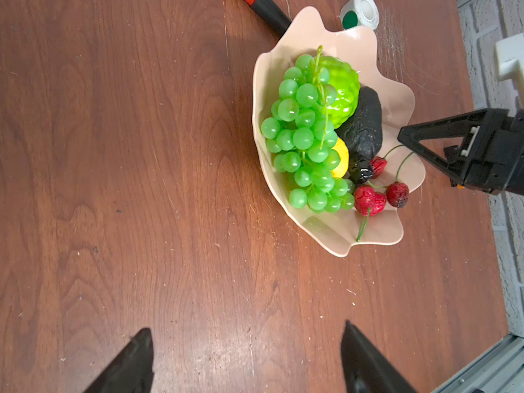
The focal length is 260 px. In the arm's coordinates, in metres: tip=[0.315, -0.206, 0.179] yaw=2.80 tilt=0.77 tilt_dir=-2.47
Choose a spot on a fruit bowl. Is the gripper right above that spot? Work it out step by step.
Fruit bowl: at (352, 44)
Where the gripper would land: (162, 277)
Gap right in the image ≈ 0.203 m
Gap up in the image ≈ 0.252 m
Image right, in the arm's axes = (cos(yaw), sin(yaw)) = (cos(2.80), sin(2.80)) = (-0.942, 0.335)
Image up, in the arm's axes = (-sin(yaw), cos(yaw)) = (-0.335, -0.942)
Move = gap right × image right + gap up × image up = 0.203 × (-0.942, 0.335) + 0.252 × (-0.335, -0.942) = (-0.276, -0.169) m
Goal = tip + move = (0.315, -0.206) + (-0.276, -0.169) = (0.039, -0.375) m
Length of the move = √((-0.276)² + (-0.169)²) = 0.324 m
Lined up (within 0.02 m)? 0.324 ≥ 0.02, so no
